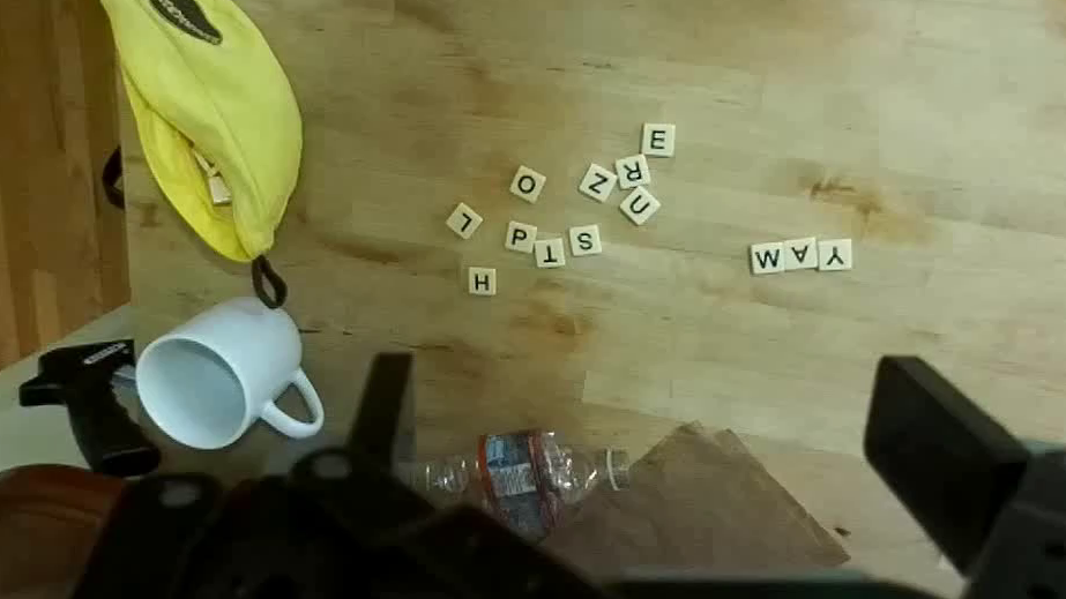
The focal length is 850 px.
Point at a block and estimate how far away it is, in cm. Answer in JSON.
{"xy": [639, 206], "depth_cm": 53.0}
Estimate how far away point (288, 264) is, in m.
0.61
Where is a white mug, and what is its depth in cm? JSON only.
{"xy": [192, 396], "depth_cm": 58.1}
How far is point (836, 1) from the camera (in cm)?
46.6
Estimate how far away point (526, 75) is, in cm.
52.4
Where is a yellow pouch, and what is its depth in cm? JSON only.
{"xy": [213, 102], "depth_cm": 54.1}
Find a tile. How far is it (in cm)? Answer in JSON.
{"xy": [464, 219], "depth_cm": 56.4}
